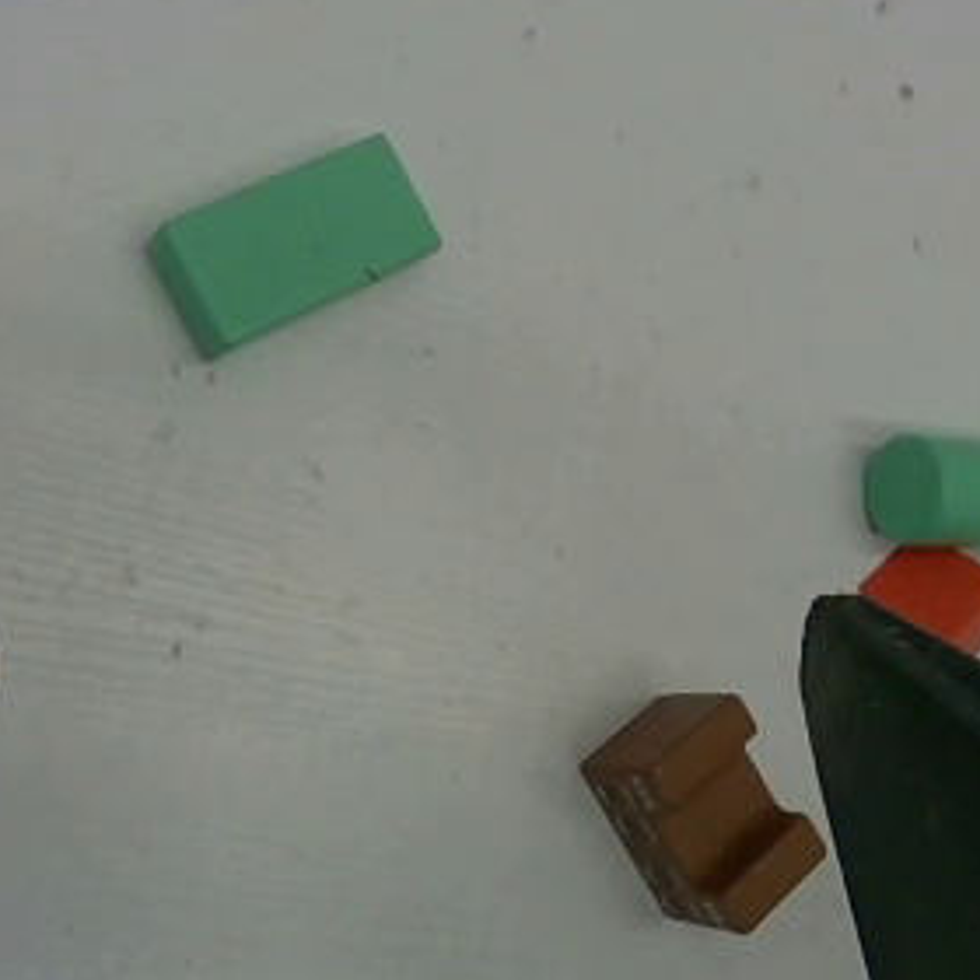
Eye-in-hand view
Q: Spin the picture a full turn in its own plane. Which side of the green block seen at (299, 246) is the brown block seen at (705, 810) on then, left or right?
A: right
Q: If the photo were mistakenly rotated 180 degrees and then flipped left-to-right, which side of centre would the brown block seen at (705, 810) be on, left or right?
A: right
